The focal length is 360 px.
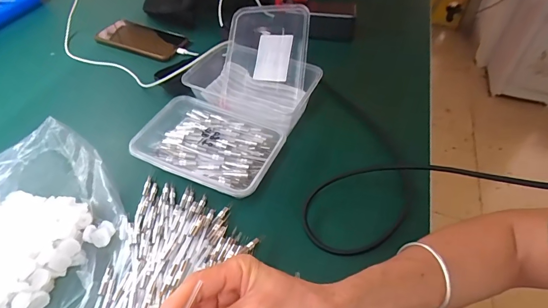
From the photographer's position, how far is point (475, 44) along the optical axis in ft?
6.963

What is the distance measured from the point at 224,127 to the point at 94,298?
0.240 m

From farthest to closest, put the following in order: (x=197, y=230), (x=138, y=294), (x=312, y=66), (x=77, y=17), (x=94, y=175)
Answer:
(x=77, y=17) → (x=312, y=66) → (x=94, y=175) → (x=197, y=230) → (x=138, y=294)

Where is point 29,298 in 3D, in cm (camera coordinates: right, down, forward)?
(-22.7, 13.5, 33.0)

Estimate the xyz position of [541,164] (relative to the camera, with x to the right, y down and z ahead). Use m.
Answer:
(1.212, 0.048, 1.607)

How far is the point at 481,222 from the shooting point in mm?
342

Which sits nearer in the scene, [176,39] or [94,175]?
[94,175]

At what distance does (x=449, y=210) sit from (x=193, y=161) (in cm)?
115.7

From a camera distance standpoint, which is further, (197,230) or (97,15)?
(97,15)

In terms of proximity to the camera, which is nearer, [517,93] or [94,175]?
[94,175]

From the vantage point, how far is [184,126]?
0.479m

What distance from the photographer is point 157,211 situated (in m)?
0.399

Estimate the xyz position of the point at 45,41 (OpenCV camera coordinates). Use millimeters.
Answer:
(-417, -205, 648)

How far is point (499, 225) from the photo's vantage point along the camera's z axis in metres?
0.340

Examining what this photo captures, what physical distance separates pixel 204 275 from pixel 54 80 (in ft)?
1.924

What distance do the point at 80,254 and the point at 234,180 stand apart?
0.579 feet

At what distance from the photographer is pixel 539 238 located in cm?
31.4

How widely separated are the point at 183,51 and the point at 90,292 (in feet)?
1.441

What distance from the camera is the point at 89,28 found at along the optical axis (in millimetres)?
1417

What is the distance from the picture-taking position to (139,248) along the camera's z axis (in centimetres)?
36.7

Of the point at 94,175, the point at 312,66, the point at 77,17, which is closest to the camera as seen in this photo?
the point at 94,175

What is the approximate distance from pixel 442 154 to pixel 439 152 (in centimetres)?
1.6

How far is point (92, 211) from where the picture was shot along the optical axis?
0.406 meters
